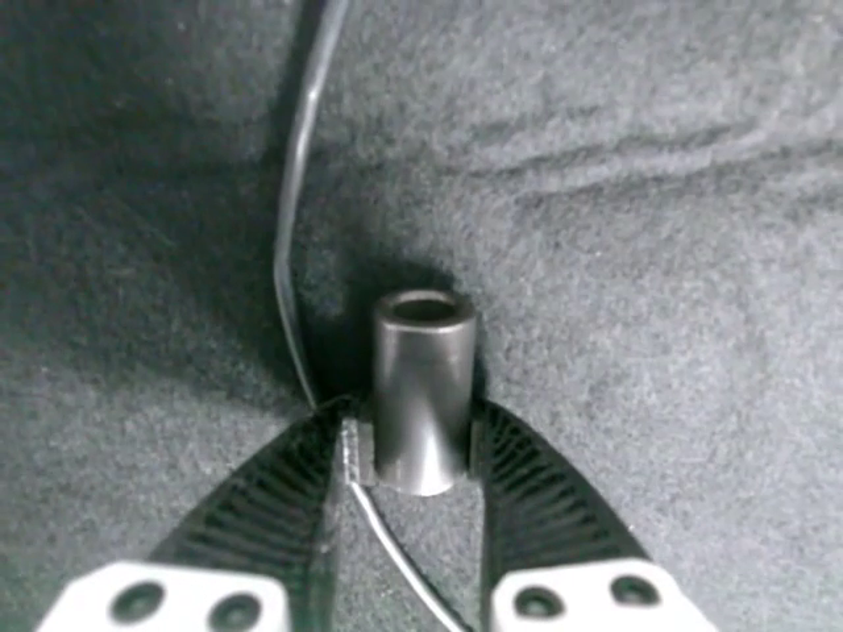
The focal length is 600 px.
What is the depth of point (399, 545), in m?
0.173
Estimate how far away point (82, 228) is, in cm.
14.1
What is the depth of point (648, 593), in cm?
7.7
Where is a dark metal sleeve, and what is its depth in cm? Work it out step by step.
Pixel: (422, 382)
Edges: (423, 495), (425, 289)
Size in the image = √((425 − 423)² + (495 − 289)²) = 206 px
Physical size ≈ 4.4 cm
Distance = focal length × physical size / size in the image = 600 × 4.4 / 206 = 12.8 cm
